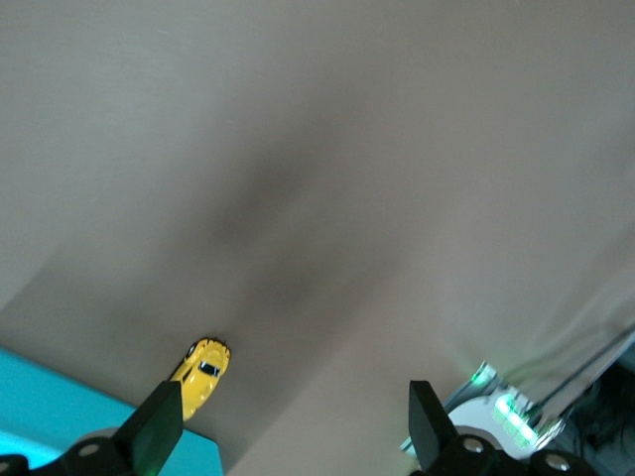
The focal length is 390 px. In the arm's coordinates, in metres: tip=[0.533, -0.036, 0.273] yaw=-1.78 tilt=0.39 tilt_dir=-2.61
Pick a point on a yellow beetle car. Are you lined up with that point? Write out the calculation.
Yellow beetle car: pixel (201, 369)
Going straight down, the gripper lands at: (240, 210)
Error right in the picture ≈ -0.062 m
Error up in the picture ≈ -0.171 m
Picture right, in the arm's axes = (cos(yaw), sin(yaw)) = (cos(-1.78), sin(-1.78)) = (-0.208, -0.978)
Picture up, in the arm's axes = (-sin(yaw), cos(yaw)) = (0.978, -0.208)
Move = error right * picture right + error up * picture up = -0.062 * (-0.208, -0.978) + (-0.171) * (0.978, -0.208) = (-0.154, 0.096) m
New position = tip + move = (0.533, -0.036) + (-0.154, 0.096) = (0.379, 0.060) m
Length of the move = sqrt((-0.154)^2 + 0.096^2) = 0.181 m
Lined up (within 0.02 m)? 0.181 >= 0.02, so no
